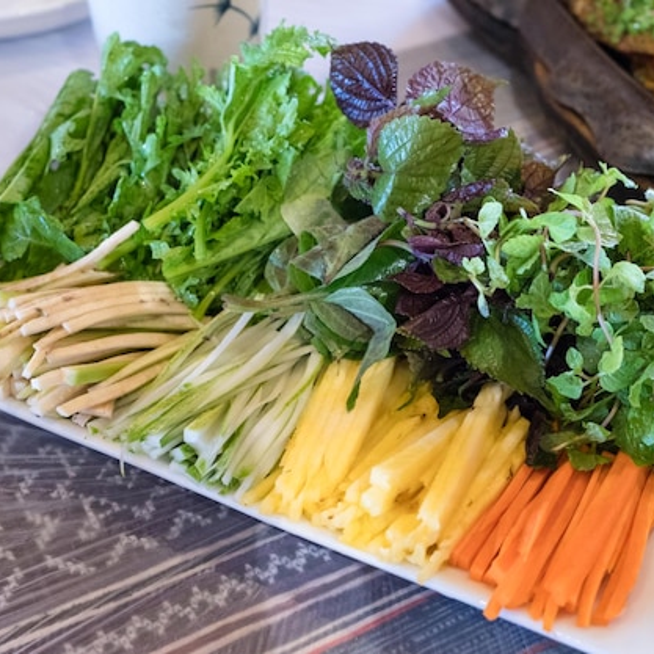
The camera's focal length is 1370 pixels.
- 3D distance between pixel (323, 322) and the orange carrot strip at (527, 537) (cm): 14.2
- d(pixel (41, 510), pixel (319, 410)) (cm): 14.0
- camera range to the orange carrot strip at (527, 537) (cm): 58.5
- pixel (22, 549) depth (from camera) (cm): 63.1
